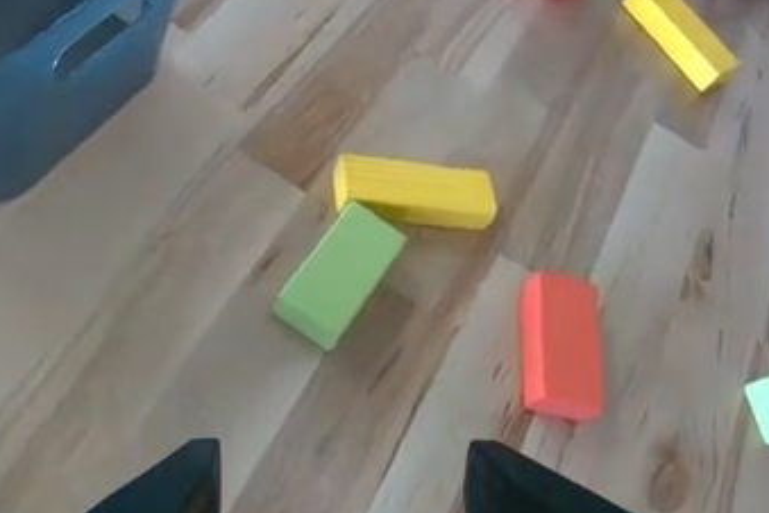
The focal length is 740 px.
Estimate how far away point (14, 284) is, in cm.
27.3
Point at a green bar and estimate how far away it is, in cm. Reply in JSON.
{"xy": [341, 273], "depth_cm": 29.6}
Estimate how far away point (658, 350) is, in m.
0.34
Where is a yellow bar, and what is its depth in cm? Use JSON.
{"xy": [413, 189], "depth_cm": 32.2}
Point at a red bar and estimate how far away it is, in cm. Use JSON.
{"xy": [556, 343], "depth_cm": 30.7}
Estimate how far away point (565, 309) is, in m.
0.32
